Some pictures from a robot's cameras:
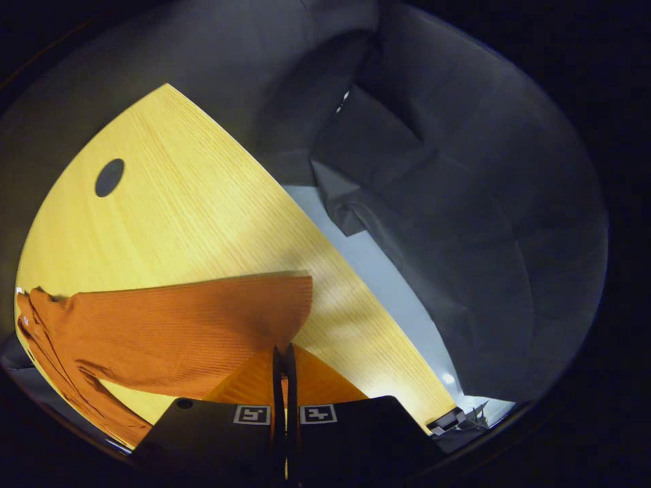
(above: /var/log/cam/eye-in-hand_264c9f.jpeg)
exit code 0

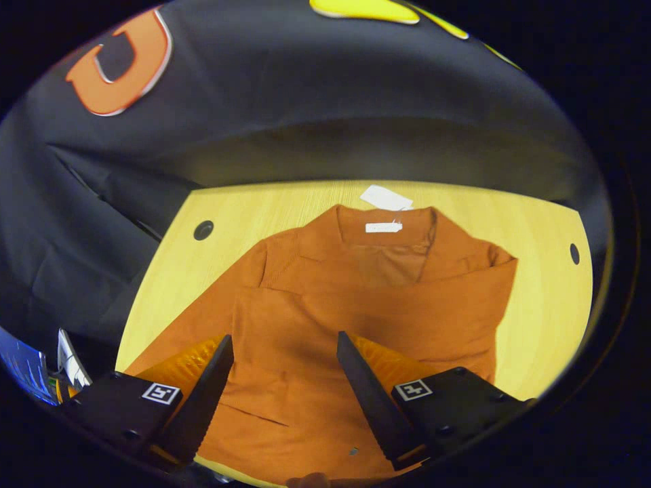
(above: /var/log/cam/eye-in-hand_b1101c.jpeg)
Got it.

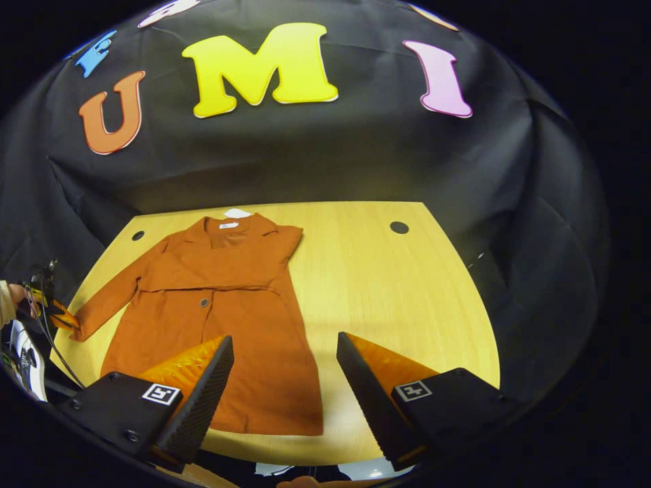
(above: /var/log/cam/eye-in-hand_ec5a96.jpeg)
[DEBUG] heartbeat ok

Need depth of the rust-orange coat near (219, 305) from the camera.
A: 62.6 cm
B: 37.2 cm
B

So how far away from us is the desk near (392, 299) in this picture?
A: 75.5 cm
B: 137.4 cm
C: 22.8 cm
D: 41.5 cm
D

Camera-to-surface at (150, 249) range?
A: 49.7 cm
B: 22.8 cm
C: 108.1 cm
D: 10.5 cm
A

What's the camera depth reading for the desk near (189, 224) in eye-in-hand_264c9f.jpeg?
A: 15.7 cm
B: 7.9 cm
A

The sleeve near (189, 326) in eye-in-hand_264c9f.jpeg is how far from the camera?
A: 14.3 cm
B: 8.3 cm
A

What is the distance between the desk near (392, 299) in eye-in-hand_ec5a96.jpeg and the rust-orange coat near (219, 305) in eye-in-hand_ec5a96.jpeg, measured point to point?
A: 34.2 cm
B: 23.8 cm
A

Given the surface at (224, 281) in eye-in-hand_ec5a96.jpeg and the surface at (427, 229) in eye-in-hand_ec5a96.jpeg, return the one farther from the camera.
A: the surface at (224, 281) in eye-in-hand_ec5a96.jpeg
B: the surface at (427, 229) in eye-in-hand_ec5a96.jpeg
B

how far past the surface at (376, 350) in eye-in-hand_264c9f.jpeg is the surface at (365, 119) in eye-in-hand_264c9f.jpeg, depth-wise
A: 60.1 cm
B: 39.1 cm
B

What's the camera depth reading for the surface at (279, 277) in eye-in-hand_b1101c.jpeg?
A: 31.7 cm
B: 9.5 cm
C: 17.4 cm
A

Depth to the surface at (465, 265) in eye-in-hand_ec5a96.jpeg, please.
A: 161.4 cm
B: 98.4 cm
B

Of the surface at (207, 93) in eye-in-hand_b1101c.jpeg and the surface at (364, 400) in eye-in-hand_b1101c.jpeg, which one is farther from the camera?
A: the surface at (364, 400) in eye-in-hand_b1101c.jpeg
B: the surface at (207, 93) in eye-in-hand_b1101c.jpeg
B

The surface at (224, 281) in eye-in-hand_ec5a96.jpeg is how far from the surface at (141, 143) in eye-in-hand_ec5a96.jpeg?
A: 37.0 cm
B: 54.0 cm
B

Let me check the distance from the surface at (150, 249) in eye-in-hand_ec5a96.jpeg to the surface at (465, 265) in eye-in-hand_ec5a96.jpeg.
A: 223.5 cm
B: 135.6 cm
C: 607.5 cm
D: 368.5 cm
B

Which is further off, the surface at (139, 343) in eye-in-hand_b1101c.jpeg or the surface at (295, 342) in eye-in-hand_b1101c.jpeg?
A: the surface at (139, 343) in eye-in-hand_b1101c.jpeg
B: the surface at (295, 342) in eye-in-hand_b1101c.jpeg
A

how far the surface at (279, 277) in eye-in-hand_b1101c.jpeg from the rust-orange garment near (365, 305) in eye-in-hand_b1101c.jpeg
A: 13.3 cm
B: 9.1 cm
A

